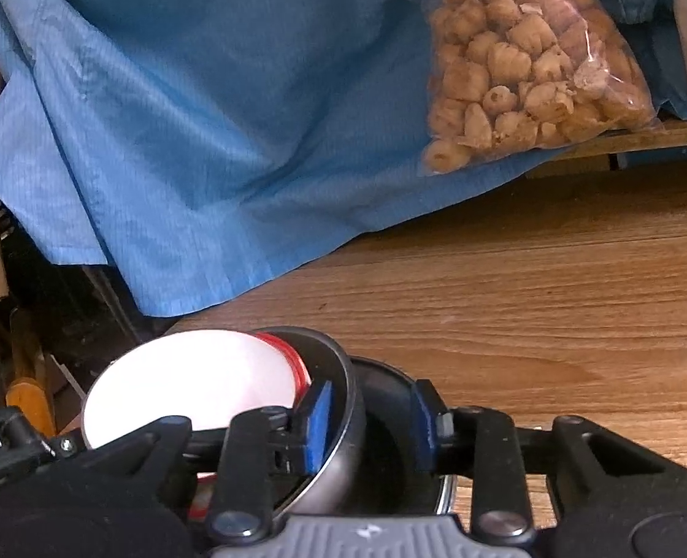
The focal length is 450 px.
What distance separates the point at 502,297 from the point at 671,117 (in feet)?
0.613

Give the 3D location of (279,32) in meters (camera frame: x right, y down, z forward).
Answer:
(-0.058, -0.214, 0.351)

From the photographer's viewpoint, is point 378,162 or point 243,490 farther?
point 378,162

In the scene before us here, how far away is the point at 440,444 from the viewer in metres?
0.091

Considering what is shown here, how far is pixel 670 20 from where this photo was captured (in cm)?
22.4

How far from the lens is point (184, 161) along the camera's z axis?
0.411 meters

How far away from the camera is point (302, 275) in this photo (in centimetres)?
41.6

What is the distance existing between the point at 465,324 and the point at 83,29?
42.1 centimetres

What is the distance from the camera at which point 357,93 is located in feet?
1.359

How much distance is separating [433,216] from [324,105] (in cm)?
15.1

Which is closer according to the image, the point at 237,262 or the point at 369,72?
the point at 369,72

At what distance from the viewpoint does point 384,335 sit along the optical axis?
0.283 metres

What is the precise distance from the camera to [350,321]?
313mm

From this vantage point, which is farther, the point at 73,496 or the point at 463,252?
the point at 463,252

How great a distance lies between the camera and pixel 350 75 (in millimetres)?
402

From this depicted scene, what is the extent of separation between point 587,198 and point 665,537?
0.352m

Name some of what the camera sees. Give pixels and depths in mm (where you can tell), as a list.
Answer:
- white bowl (193, 390): 162 mm
- grey metal bowl (346, 451): 125 mm
- darker metal dish (395, 396)
- blue cloth (211, 71): 387 mm
- wooden table (610, 286): 232 mm

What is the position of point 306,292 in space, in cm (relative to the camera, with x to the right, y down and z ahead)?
(-3.1, 1.1, 38.4)
